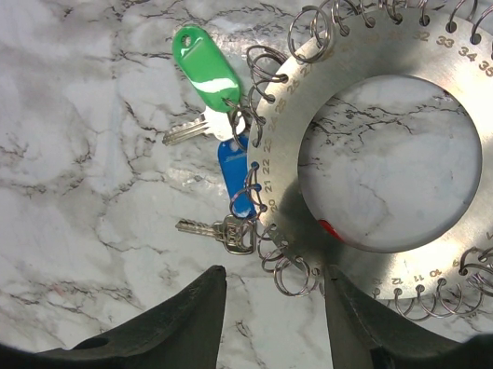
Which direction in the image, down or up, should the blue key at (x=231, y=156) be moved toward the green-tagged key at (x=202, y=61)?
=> up
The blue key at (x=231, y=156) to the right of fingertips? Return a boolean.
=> false
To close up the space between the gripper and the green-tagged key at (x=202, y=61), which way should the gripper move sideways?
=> left
